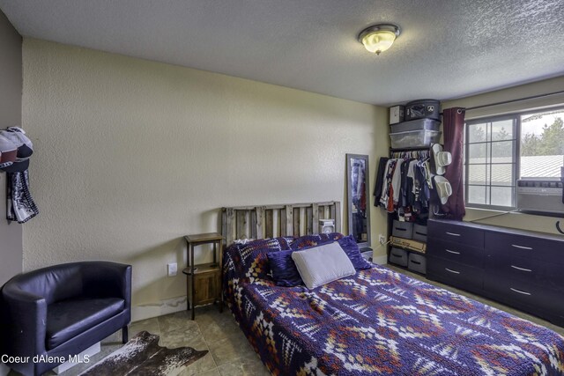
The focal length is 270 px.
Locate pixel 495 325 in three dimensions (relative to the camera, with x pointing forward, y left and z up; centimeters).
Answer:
(173, -138, -88)

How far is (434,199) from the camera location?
371cm

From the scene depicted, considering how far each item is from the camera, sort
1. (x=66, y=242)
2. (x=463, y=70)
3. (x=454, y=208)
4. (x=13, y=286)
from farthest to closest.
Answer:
(x=454, y=208)
(x=463, y=70)
(x=66, y=242)
(x=13, y=286)

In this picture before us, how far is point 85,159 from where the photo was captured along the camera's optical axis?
7.55ft

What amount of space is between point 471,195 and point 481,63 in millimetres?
1892

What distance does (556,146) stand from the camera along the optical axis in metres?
2.93

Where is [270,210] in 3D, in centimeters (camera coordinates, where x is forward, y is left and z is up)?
(315, 13, -27)

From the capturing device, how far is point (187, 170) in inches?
107

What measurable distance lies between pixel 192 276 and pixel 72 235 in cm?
105

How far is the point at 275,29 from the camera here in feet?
6.45

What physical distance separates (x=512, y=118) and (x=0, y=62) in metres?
4.89

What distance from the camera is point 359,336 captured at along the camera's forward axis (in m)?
1.59

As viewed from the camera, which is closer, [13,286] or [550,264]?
[13,286]

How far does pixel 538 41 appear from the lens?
6.89 ft

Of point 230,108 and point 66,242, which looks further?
point 230,108

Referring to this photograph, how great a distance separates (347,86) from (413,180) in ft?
5.25

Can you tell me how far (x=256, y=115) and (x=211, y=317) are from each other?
85.5 inches

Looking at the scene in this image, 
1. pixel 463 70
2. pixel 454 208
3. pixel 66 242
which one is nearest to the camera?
pixel 66 242

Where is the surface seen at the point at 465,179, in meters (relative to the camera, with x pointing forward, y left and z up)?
(3.73, -2.56, 0.12)

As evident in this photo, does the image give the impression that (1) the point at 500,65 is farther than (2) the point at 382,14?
Yes

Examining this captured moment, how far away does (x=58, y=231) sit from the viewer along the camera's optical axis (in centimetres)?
222

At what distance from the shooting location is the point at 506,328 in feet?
5.52

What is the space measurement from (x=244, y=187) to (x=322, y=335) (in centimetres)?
181
